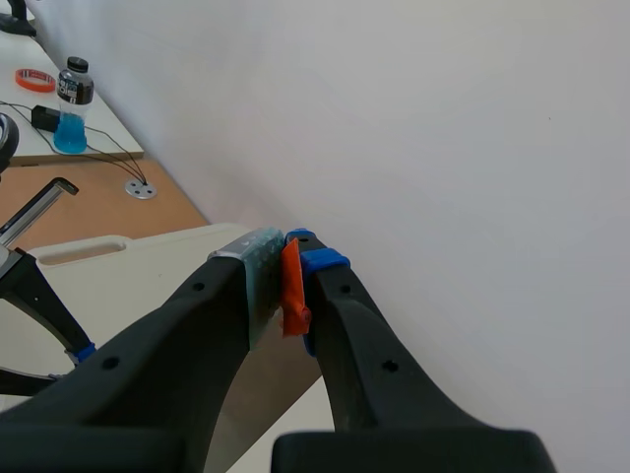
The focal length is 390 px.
Q: How long is the blue liquid at [71, 140], as best you can tell? I need it in mm.
A: 92
